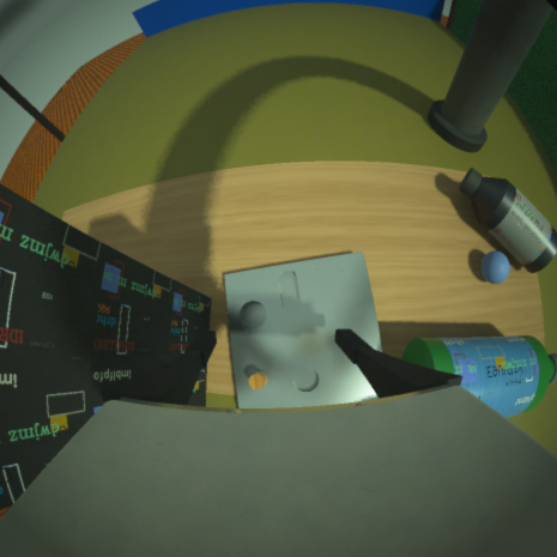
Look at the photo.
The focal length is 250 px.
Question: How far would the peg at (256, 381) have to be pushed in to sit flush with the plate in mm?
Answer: 14

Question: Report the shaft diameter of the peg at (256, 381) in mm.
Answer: 12

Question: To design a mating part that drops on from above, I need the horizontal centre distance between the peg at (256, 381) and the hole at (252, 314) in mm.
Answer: 52

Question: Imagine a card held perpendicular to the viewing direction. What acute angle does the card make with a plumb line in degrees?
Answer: 74

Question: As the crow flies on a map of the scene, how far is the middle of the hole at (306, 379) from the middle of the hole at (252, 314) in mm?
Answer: 67

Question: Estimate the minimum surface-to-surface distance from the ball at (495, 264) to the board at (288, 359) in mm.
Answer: 123

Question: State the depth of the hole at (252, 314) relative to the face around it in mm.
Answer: 14

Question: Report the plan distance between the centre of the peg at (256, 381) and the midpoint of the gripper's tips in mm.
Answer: 37

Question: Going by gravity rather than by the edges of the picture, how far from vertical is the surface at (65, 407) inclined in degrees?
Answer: 0

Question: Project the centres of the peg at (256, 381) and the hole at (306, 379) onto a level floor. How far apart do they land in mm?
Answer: 36

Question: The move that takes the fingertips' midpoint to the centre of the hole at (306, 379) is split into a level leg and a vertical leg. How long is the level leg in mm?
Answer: 37

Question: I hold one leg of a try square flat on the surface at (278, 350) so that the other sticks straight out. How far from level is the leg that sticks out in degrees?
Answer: 90

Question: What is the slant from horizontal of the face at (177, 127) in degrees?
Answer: 0

